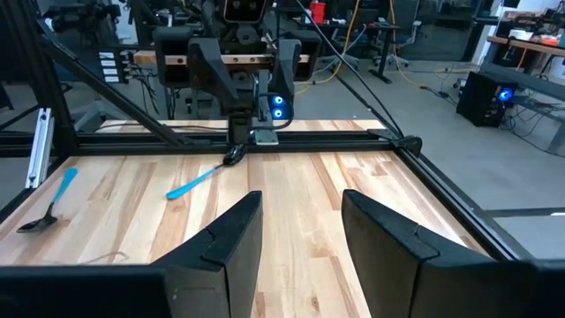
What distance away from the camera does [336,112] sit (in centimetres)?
330.7

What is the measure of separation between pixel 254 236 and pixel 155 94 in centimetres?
182.1

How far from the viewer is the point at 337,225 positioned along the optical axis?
46.4cm

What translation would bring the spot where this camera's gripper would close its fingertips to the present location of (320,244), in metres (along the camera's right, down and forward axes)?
(0.049, 0.111, 0.320)

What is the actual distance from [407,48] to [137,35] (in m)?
4.777

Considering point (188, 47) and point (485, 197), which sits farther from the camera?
point (485, 197)

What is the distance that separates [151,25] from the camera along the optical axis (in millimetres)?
1630

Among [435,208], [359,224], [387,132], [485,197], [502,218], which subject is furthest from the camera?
[485,197]

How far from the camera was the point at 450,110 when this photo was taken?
3616 millimetres

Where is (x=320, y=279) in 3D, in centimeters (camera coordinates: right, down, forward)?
(5.1, 16.0, 37.6)

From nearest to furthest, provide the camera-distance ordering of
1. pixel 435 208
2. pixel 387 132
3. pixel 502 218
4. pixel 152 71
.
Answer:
1. pixel 435 208
2. pixel 387 132
3. pixel 152 71
4. pixel 502 218

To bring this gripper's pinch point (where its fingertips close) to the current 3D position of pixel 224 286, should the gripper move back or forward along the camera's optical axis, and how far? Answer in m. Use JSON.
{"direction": "back", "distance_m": 0.052}

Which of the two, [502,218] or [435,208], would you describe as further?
[502,218]

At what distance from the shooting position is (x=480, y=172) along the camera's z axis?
7.679 ft

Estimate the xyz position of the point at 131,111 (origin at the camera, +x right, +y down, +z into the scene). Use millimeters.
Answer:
(-300, -91, 572)

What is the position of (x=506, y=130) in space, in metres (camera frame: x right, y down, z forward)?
(2.501, -0.298, 3.161)

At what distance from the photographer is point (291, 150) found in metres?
0.664

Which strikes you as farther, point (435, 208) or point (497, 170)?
point (497, 170)

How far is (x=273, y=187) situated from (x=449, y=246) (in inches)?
19.00

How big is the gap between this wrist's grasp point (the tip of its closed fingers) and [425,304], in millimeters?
53

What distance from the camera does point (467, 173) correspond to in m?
2.316

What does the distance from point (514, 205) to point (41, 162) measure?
8.376 ft

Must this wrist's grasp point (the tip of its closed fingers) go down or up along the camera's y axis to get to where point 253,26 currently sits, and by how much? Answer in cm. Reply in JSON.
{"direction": "up", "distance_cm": 16.8}

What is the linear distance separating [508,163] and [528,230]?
93.9 centimetres

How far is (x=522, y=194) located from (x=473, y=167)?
1.297 feet

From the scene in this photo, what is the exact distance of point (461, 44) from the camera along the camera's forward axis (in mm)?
5073

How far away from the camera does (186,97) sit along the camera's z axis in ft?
9.704
